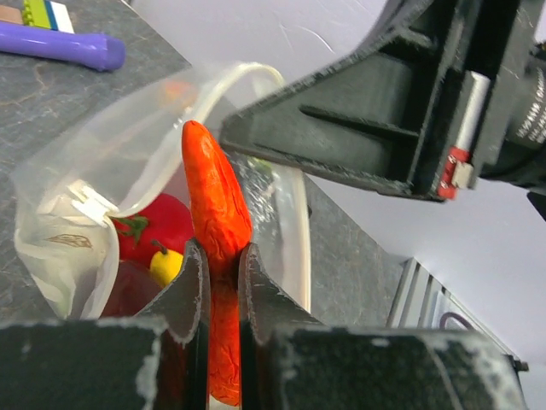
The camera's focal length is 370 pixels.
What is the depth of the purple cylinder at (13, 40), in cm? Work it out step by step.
Physical span ≈ 3.5 cm
Edge pixels: (12, 53), (16, 24)
Span in the image = √((16 − 12)² + (53 − 24)²) = 29 px
Depth = focal length × physical span / span in the image = 370 × 3.5 / 29 = 44.7 cm
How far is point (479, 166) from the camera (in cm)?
14.0
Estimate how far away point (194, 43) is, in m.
0.675
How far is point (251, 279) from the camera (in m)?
0.103
